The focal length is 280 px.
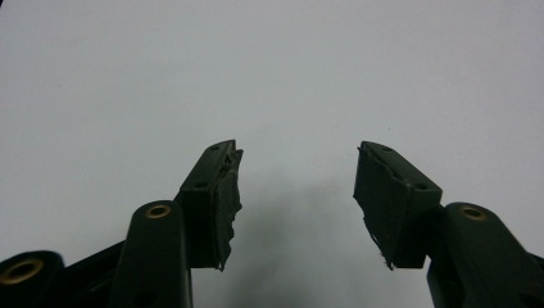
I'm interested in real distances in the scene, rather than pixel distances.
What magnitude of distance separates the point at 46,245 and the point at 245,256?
9.6cm

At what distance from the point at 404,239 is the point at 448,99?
0.581 feet

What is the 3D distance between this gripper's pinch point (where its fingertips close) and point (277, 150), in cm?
6.2

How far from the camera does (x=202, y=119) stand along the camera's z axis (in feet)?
0.612

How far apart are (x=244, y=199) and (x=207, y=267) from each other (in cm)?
7.4

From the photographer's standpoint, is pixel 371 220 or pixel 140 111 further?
pixel 140 111

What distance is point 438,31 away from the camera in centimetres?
26.6

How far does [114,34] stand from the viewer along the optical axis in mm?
242

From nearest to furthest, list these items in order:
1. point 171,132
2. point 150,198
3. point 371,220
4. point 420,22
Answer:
point 371,220, point 150,198, point 171,132, point 420,22

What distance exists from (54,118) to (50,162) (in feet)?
0.122

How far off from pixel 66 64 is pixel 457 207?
0.873 feet

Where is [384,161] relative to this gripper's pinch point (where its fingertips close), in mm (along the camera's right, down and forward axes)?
(25, -4, -25)

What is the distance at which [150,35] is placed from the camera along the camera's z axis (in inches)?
9.60

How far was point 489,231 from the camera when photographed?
6.2cm

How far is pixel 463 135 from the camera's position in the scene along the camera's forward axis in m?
0.187

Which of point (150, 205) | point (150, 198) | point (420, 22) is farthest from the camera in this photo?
point (420, 22)

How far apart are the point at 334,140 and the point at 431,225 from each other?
4.34 inches

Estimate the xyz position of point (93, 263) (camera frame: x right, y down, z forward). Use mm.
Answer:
(-41, 25, 63)

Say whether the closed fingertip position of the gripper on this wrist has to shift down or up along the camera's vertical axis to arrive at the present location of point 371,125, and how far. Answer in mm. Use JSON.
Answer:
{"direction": "up", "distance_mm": 26}

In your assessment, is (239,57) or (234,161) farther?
(239,57)

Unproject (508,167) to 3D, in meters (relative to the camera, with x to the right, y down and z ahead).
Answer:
(0.148, 0.009, 0.172)

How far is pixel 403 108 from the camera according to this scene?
0.659 ft

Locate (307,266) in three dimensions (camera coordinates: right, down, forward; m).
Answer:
(0.017, 0.054, 0.132)

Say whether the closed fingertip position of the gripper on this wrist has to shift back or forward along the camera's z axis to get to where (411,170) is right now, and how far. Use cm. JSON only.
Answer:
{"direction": "back", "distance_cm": 3.0}

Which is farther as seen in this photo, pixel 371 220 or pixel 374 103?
pixel 374 103

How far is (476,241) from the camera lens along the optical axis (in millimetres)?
58

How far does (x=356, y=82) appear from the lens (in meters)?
0.216
